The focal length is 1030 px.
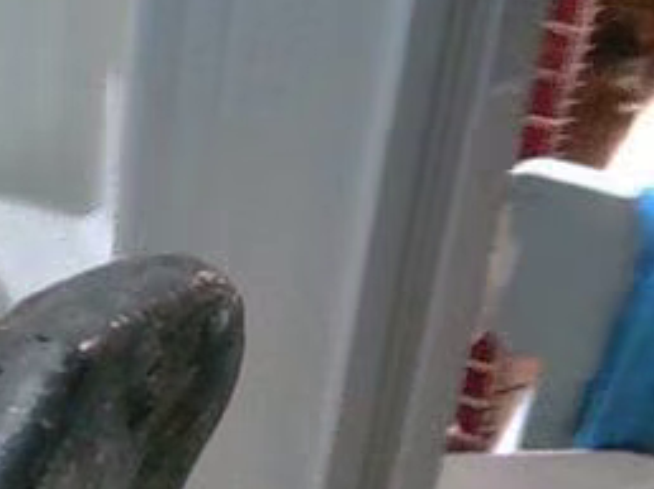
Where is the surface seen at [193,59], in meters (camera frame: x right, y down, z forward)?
(-0.037, -0.053, 0.297)

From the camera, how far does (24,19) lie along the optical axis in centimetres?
60.1

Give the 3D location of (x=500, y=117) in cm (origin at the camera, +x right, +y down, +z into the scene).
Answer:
(5.4, -3.9, 31.1)

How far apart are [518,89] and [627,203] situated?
522 millimetres

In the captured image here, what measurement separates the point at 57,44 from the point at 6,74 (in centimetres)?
3.5

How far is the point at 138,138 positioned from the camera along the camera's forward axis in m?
0.306

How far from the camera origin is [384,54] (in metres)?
0.309

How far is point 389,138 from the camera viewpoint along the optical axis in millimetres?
318

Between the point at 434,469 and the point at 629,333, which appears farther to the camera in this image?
the point at 629,333

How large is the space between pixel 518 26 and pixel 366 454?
16.0 cm

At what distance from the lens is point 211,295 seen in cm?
9.9

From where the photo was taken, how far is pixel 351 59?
0.308 metres

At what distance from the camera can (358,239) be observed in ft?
1.088

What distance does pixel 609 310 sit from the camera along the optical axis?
840mm

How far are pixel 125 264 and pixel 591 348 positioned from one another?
0.811m

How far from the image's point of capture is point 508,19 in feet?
0.968

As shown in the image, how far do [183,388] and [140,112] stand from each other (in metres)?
0.220

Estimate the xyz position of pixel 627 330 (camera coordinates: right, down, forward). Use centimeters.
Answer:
(24.9, 7.2, 81.8)

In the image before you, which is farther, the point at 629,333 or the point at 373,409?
the point at 629,333

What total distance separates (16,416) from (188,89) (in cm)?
23.9

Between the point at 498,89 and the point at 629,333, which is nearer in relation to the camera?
the point at 498,89
